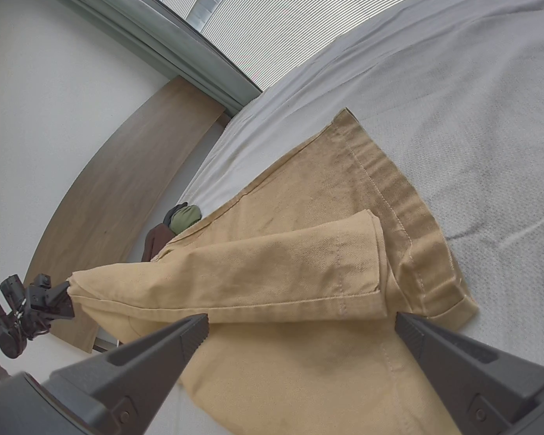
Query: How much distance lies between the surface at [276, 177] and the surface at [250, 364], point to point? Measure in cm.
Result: About 22.2 centimeters
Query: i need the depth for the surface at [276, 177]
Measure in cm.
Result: About 27.9 centimeters
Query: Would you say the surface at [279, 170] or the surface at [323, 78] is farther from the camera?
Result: The surface at [323, 78]
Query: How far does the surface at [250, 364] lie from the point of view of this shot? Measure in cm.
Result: About 13.1 centimeters
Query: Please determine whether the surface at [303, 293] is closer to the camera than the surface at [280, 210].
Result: Yes
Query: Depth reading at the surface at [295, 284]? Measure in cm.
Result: About 10.6 centimeters
